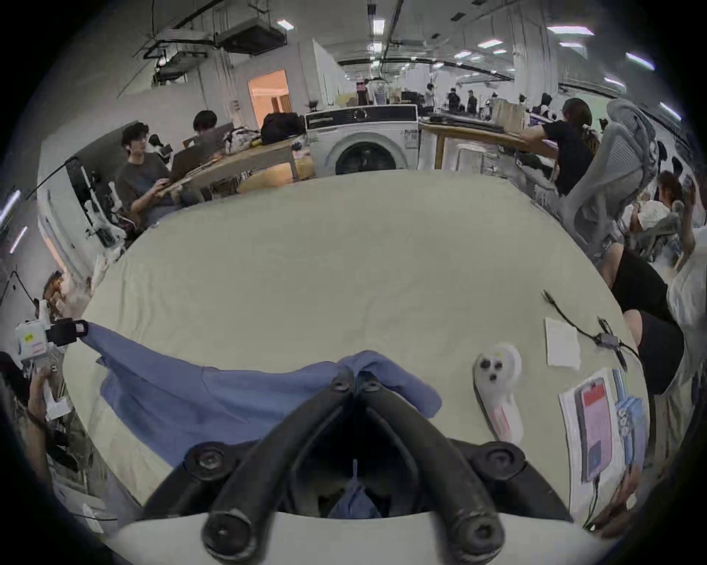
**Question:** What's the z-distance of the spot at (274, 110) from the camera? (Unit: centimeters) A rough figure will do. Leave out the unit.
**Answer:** 413

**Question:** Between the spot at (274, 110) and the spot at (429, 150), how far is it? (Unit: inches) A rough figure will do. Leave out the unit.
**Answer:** 221

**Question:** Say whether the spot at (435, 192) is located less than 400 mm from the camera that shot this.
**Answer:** no

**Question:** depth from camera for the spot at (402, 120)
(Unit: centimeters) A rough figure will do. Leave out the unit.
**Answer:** 83

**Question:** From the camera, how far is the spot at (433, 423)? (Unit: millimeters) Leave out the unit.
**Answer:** 194

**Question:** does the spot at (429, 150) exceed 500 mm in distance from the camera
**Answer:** yes

